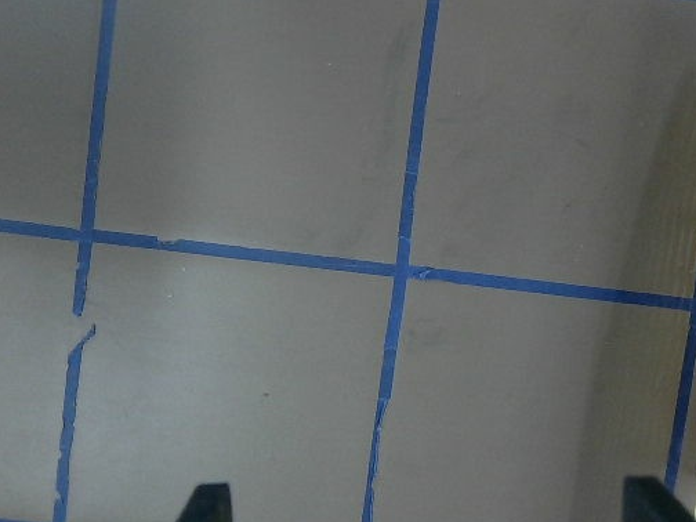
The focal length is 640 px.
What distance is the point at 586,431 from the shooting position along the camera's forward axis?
499mm

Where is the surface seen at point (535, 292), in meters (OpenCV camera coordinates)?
(0.146, 0.024, 0.496)

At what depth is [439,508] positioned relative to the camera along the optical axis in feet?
1.654

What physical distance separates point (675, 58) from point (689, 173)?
8.9 cm

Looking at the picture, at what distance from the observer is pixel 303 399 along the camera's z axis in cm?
50.3

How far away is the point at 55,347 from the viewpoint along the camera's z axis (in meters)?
0.506

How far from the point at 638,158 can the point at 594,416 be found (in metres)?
0.205

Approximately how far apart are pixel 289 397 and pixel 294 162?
0.599 ft

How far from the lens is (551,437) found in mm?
500

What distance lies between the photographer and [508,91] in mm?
489

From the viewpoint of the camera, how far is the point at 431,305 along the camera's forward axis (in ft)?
1.633

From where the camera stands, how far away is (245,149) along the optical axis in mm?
496

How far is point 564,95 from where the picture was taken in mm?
488

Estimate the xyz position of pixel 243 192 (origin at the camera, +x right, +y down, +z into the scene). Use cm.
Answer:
(-8.0, -5.3, 49.7)

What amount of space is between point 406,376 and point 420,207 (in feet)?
0.433

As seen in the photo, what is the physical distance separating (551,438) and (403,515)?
0.433 ft

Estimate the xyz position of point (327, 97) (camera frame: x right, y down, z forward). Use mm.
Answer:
(-15, -125, 492)

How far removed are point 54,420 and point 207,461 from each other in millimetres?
124
